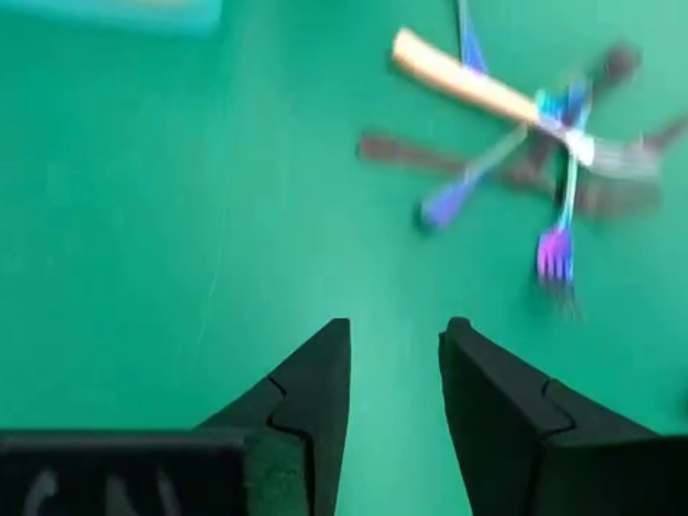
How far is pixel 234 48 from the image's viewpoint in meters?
0.30

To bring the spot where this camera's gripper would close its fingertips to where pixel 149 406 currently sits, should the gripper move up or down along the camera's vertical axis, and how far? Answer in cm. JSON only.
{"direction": "down", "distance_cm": 5.2}

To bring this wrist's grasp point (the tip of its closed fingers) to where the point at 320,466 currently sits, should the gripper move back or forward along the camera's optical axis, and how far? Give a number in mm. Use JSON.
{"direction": "back", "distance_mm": 42}

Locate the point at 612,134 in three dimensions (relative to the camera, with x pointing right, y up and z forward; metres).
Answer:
(0.203, 0.094, 0.346)

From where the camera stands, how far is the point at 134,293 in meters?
0.24

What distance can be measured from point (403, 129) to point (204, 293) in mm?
164

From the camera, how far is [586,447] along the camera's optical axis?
0.05 metres

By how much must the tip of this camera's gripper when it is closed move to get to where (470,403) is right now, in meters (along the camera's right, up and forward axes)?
(0.011, -0.007, -0.026)

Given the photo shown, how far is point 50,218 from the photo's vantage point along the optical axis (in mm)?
242

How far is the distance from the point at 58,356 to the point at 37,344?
0.01m

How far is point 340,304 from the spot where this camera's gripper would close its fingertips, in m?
0.15

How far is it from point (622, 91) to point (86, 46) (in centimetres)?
38.8

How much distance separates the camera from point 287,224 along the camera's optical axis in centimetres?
26.6

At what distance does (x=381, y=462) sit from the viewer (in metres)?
0.23

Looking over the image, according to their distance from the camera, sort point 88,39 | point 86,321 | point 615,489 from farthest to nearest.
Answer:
1. point 88,39
2. point 86,321
3. point 615,489

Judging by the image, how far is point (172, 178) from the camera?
10.33 inches

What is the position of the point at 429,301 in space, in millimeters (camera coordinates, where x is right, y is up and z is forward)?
(49, -25, 267)

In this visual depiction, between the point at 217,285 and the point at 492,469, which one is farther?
the point at 217,285

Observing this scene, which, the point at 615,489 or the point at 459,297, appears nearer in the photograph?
the point at 615,489

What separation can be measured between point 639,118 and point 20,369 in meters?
0.44

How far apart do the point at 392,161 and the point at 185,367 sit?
0.562 feet

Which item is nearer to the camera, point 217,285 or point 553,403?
point 553,403

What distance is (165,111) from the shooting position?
0.28 meters

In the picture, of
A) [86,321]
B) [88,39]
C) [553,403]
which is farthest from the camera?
[88,39]

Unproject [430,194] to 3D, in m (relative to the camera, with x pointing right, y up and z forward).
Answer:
(0.055, 0.040, 0.293)

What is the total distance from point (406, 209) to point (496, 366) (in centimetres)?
21.1

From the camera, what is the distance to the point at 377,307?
25.9 centimetres
